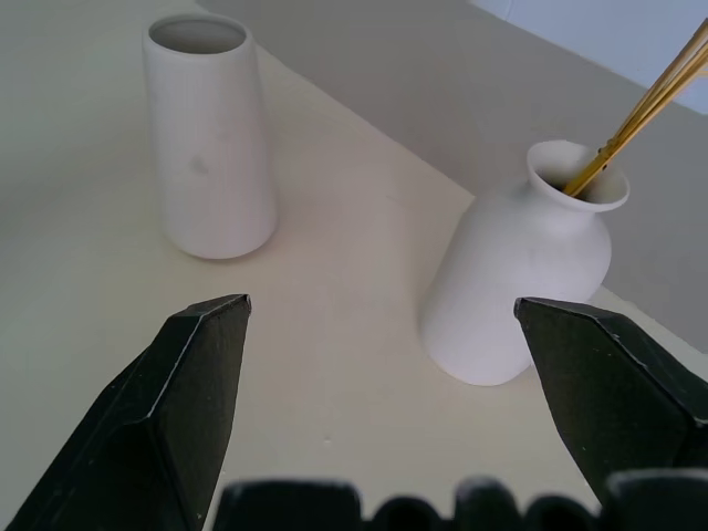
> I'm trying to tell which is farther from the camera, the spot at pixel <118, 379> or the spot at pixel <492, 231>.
The spot at pixel <492, 231>
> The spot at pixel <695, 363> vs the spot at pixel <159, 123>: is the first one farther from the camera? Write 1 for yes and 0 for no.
1
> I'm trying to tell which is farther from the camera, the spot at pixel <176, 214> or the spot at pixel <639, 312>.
The spot at pixel <639, 312>
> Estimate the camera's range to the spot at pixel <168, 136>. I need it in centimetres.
About 24.2 cm
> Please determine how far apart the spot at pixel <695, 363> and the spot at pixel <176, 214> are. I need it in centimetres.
About 39.1 cm
